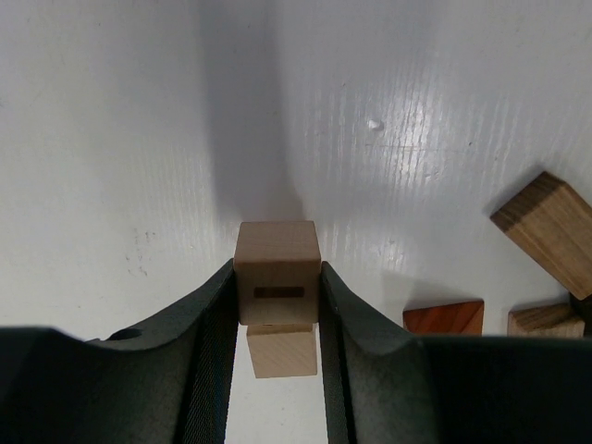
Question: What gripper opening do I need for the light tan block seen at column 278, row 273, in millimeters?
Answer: 30 mm

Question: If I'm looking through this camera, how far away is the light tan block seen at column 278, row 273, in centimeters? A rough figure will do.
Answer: 13 cm

